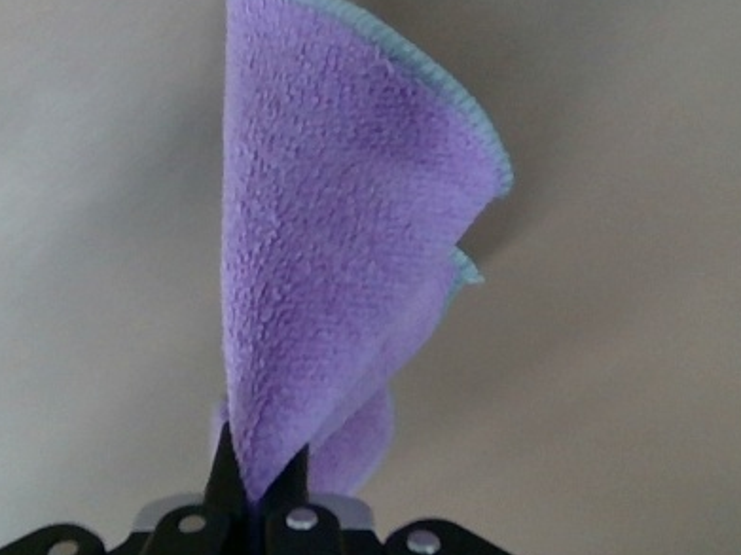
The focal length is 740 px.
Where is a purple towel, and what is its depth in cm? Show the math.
Position in the image: (362, 160)
Endpoints: (224, 227), (465, 228)
Apparent size = √((465 − 224)² + (228 − 227)²) = 241 px
Actual size ≈ 5.6 cm
Depth = focal length × actual size / apparent size = 740 × 5.6 / 241 = 17.2 cm
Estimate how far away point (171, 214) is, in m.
0.325
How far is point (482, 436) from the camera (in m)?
0.365
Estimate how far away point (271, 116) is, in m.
0.161
